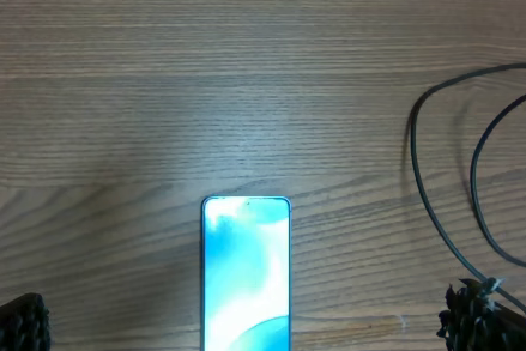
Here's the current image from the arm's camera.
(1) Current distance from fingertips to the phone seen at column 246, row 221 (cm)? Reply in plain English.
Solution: The gap is 23.4 centimeters.
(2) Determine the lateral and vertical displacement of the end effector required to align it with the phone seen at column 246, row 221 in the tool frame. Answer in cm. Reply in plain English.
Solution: Move the gripper 0.7 centimeters to the right and 10.5 centimeters down.
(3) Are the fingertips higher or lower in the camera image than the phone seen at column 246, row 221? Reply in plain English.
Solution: In the camera image, the fingertips appear lower than the phone seen at column 246, row 221.
